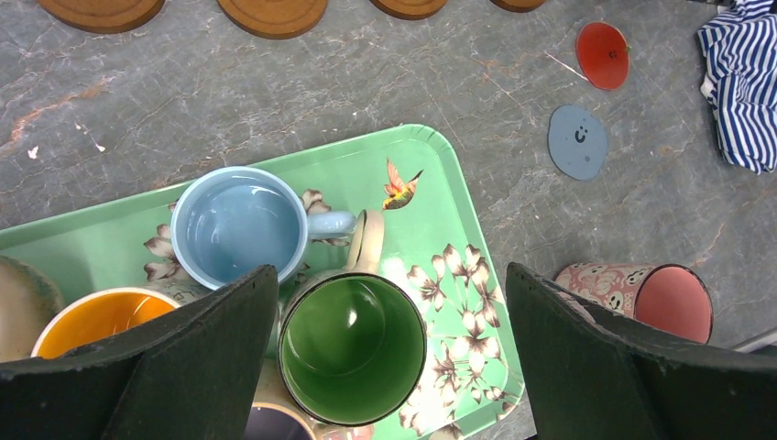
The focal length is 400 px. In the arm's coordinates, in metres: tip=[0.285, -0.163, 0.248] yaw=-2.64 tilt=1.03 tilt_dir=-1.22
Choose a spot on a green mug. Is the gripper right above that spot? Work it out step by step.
Green mug: pixel (352, 336)
Where the gripper would land: (346, 271)
Offset right in the picture: about 0.020 m
Offset up in the picture: about -0.059 m
Picture right, in the arm's axes = (cos(yaw), sin(yaw)) = (cos(-2.64), sin(-2.64)) = (-0.877, -0.481)
Picture up, in the arm's axes = (-sin(yaw), cos(yaw)) = (0.481, -0.877)
Move = offset right * picture right + offset up * picture up = 0.020 * (-0.877, -0.481) + (-0.059) * (0.481, -0.877) = (-0.046, 0.042) m
Goal = tip + move = (0.285, -0.163) + (-0.046, 0.042) = (0.239, -0.121) m
Length of the move = sqrt((-0.046)^2 + 0.042^2) = 0.062 m
Lined up (within 0.02 m)? 0.062 >= 0.02, so no
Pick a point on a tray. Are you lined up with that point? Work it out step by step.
Tray: pixel (101, 247)
Where the gripper would land: (346, 271)
Offset right in the picture: about -0.190 m
Offset up in the picture: about 0.021 m
Picture right, in the arm's axes = (cos(yaw), sin(yaw)) = (cos(-2.64), sin(-2.64)) = (-0.877, -0.481)
Picture up, in the arm's axes = (-sin(yaw), cos(yaw)) = (0.481, -0.877)
Move = offset right * picture right + offset up * picture up = -0.190 * (-0.877, -0.481) + 0.021 * (0.481, -0.877) = (0.177, 0.073) m
Goal = tip + move = (0.285, -0.163) + (0.177, 0.073) = (0.462, -0.090) m
Length of the move = sqrt(0.177^2 + 0.073^2) = 0.191 m
Lined up (within 0.02 m)? 0.191 >= 0.02, so no
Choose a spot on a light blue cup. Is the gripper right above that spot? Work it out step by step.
Light blue cup: pixel (244, 226)
Where the gripper would land: (346, 271)
Offset right in the picture: about -0.078 m
Offset up in the picture: about 0.041 m
Picture right, in the arm's axes = (cos(yaw), sin(yaw)) = (cos(-2.64), sin(-2.64)) = (-0.877, -0.481)
Picture up, in the arm's axes = (-sin(yaw), cos(yaw)) = (0.481, -0.877)
Move = offset right * picture right + offset up * picture up = -0.078 * (-0.877, -0.481) + 0.041 * (0.481, -0.877) = (0.088, 0.002) m
Goal = tip + move = (0.285, -0.163) + (0.088, 0.002) = (0.373, -0.161) m
Length of the move = sqrt(0.088^2 + 0.002^2) = 0.088 m
Lined up (within 0.02 m)? 0.088 >= 0.02, so no
